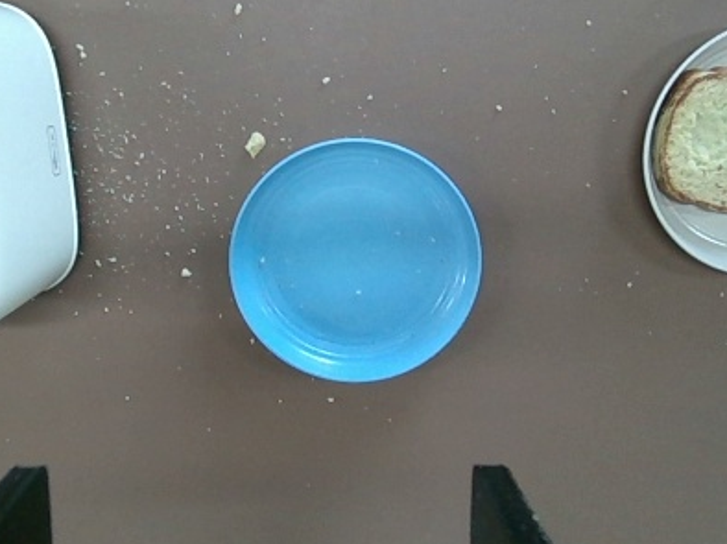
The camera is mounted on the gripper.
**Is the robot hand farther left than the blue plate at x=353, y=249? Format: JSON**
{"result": true}

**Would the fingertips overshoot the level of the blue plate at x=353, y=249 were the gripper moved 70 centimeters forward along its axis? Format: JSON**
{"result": true}

